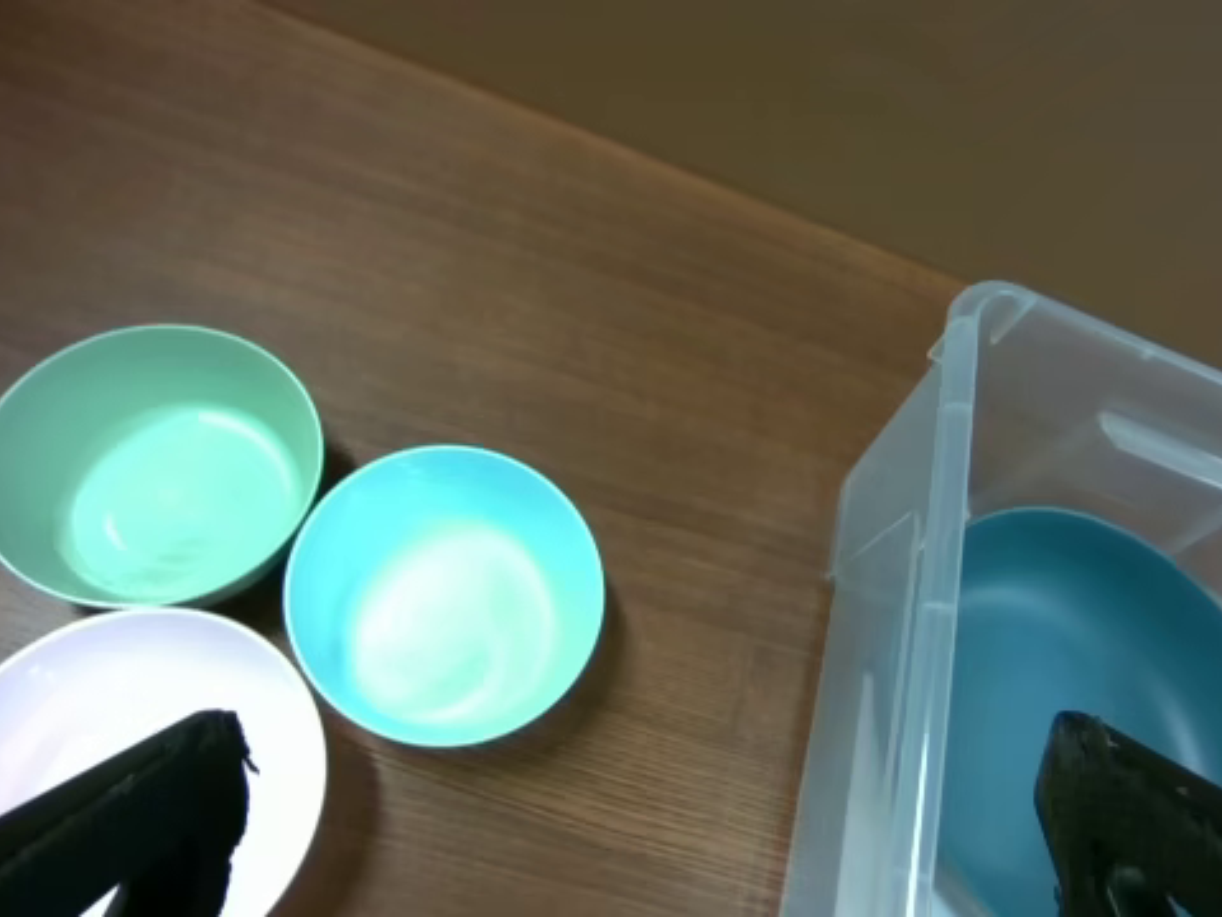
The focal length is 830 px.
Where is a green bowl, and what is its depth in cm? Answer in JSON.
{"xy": [146, 462], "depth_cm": 35.5}
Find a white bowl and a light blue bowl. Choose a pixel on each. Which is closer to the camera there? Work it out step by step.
White bowl: pixel (141, 666), depth: about 29.9 cm
Light blue bowl: pixel (446, 589), depth: about 36.2 cm
Depths: 29.9 < 36.2
Answer: white bowl
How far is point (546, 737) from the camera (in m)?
0.346
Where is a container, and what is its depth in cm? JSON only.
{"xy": [1057, 416], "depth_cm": 37.9}
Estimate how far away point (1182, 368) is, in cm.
34.6
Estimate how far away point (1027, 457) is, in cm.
40.4
